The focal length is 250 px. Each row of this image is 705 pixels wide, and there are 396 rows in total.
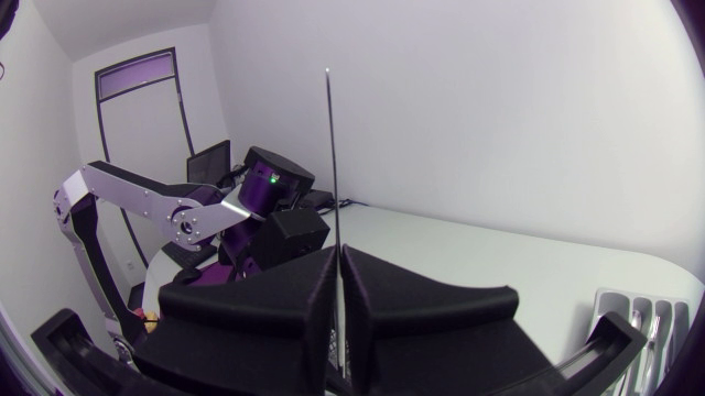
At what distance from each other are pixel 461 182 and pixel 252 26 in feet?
5.13

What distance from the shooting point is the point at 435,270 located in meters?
0.56

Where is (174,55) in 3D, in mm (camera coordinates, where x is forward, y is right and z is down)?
(2095, -1914, -1487)

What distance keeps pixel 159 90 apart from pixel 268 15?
185.6cm

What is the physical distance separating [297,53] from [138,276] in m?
2.85

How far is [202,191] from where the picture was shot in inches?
10.67

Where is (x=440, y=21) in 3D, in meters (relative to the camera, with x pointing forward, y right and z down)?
(0.552, 0.273, -0.460)

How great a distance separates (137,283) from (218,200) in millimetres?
3022

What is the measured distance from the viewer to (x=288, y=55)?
45.73 inches

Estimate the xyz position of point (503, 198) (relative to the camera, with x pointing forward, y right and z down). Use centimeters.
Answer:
(60.3, 45.8, 3.7)

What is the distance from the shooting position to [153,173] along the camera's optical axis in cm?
218.5

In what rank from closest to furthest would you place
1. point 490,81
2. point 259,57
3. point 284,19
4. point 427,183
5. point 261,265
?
point 261,265 < point 490,81 < point 427,183 < point 284,19 < point 259,57

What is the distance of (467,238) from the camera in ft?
2.12

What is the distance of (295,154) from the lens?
144.6cm

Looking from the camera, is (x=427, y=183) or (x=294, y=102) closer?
(x=427, y=183)

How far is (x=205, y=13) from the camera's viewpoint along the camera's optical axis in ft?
6.50

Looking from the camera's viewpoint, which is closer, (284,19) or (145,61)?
(284,19)

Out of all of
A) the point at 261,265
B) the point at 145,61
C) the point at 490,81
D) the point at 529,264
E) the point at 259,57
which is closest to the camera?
the point at 261,265

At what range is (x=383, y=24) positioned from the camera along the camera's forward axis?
2.270 ft

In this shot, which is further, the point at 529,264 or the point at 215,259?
the point at 215,259

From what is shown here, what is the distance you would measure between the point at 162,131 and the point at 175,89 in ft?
1.61

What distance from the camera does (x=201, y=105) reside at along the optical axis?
237.5cm

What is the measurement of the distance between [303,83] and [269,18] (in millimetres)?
525
